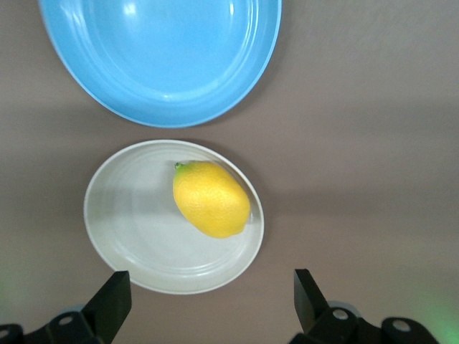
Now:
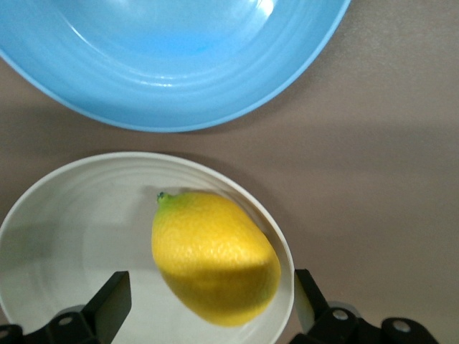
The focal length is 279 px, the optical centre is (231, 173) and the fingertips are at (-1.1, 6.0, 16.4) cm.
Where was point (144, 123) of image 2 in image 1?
[164, 122]
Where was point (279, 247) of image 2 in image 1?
[250, 193]
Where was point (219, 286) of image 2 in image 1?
[213, 212]
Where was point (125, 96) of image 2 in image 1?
[152, 107]
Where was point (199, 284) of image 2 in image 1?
[202, 212]
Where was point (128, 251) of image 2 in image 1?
[159, 202]
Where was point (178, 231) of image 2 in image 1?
[187, 182]
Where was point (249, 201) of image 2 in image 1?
[230, 166]
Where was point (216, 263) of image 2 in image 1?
[209, 199]
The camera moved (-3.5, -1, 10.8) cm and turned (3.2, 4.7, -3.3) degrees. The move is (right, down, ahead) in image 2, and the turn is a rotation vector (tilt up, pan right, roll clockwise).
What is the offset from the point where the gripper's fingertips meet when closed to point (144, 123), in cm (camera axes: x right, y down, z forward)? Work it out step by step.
In image 1: (164, 122)
Lens distortion: small
Without the rotation = (164, 122) rotated by (-3.2, -4.7, 3.3) degrees = (143, 133)
Disparity in y = 133 - 123 = 10 px
Pixels from centre = 133 - 173 = -40 px
Depth = (focal length · move down - pixels from centre · move ahead) / disparity = (279 · (-1) - (-40) · 10.8) / 10 = (-279 - (-432)) / 10 = 153 / 10 = 15.3 cm
Right of the camera = (x - centre x) · depth / focal length = (144 - 231) · 15.3 / 279 = -4.8 cm
Down from the camera = (y - centre y) · depth / focal length = (123 - 173) · 15.3 / 279 = -2.7 cm
From the fingertips = (right, down, depth) - fingertips = (-4.8, -2.7, 15.3) - (-1.1, 6.0, 16.4) = (-3.7, -8.7, -1.1) cm
Between the fingers? no
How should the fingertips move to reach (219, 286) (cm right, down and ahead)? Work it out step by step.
In image 1: (213, 212)
Lens distortion: small
Without the rotation = (213, 212) rotated by (-3.2, -4.7, 3.3) degrees = (187, 227)
Disparity in y = 227 - 286 = -59 px
Pixels from centre = 227 - 173 = 54 px
Depth = (focal length · move down - pixels from centre · move ahead) / disparity = (279 · (-1) - 54 · 10.8) / (-59) = (-279 - 583.2) / (-59) = -862.2 / (-59) = 14.6 cm
Right of the camera = (x - centre x) · depth / focal length = (219 - 231) · 14.6 / 279 = -0.6 cm
Down from the camera = (y - centre y) · depth / focal length = (286 - 173) · 14.6 / 279 = 5.9 cm
From the fingertips = (right, down, depth) - fingertips = (-0.6, 5.9, 14.6) - (-1.1, 6.0, 16.4) = (0.5, -0.1, -1.8) cm
Between the fingers? yes
